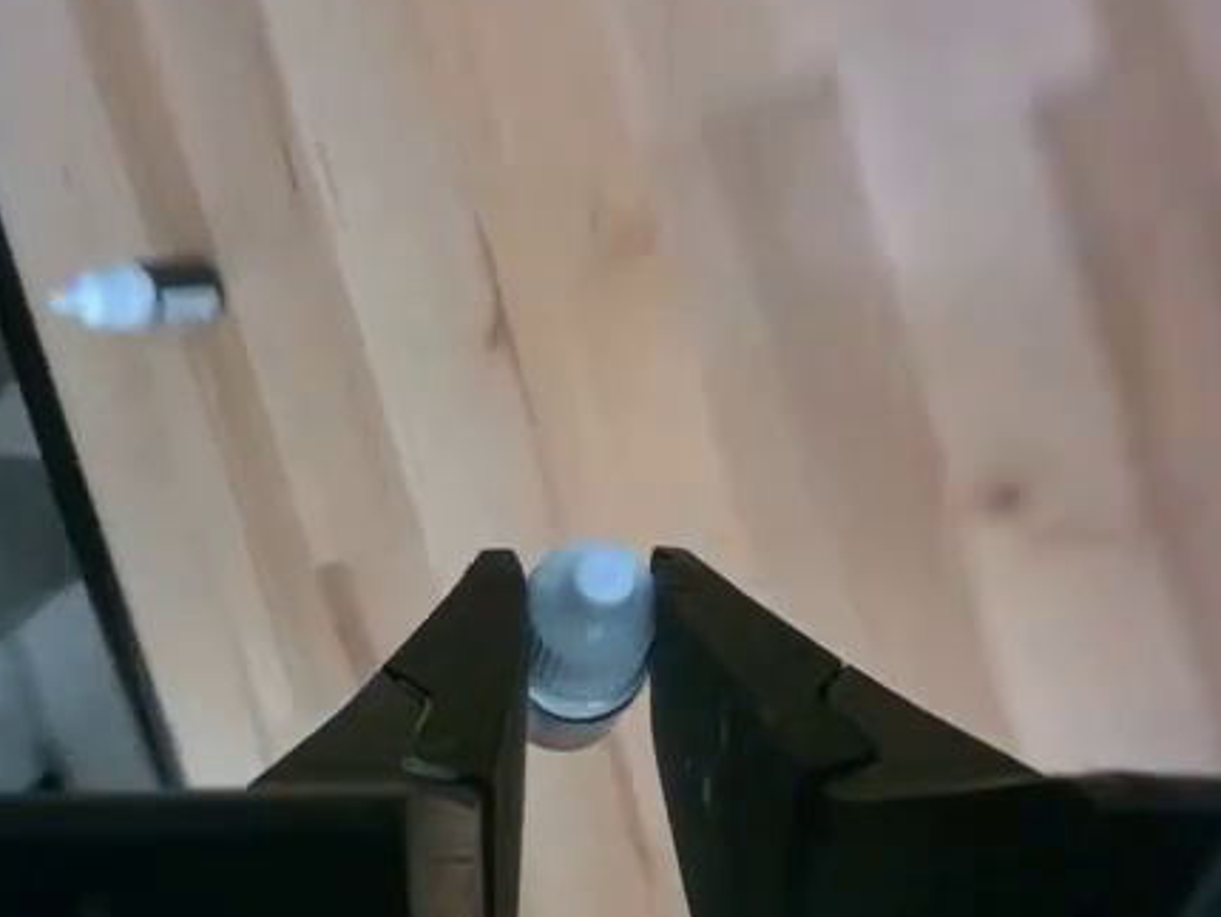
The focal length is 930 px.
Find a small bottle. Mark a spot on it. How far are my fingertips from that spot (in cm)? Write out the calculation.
Where the fingertips would meet: pixel (604, 599), depth ≈ 10.9 cm
Small bottle: pixel (143, 293), depth ≈ 25.3 cm
Forward = object depth - fingertip depth = 25.3 - 10.9 = 14.4 cm
Right of the fingertips ≈ -11.2 cm
Down from the fingertips ≈ -5.9 cm
Total distance = √(forward² + right² + down²) = √(14.4² + (-11.2)² + (-5.9)²) = 19.2 cm
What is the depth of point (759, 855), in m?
0.068
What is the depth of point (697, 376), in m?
0.208
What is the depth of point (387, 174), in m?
0.239
